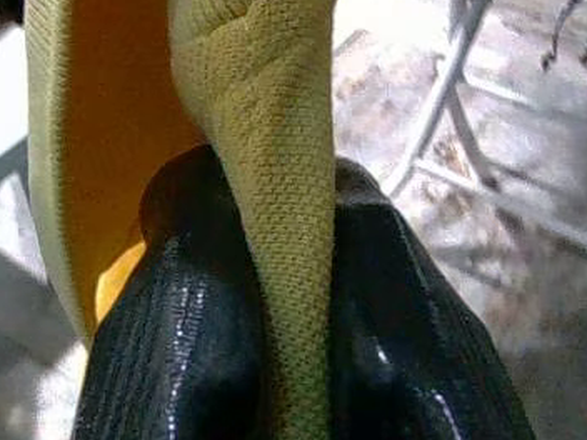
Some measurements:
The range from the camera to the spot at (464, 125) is 44.9 inches.
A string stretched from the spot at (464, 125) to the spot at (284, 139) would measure 44.2 inches.
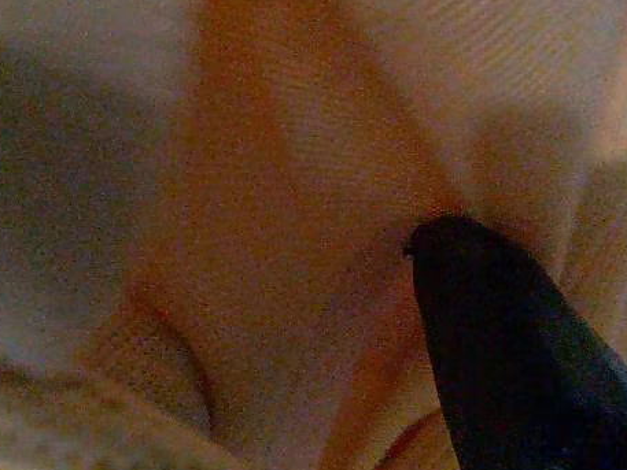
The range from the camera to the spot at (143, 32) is 2.7 inches.
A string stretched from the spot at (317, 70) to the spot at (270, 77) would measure 0.2 inches.
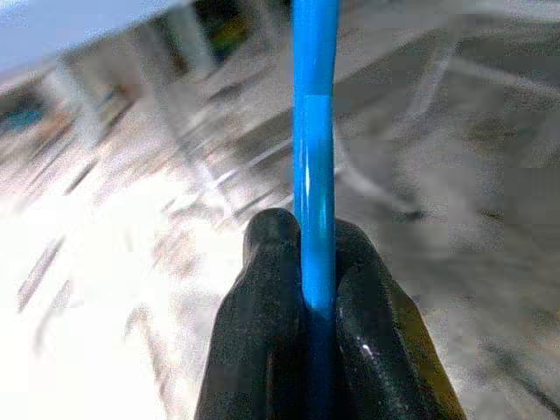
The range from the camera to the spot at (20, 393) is 32.6 inches.
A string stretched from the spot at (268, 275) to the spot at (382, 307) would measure 0.9 inches.
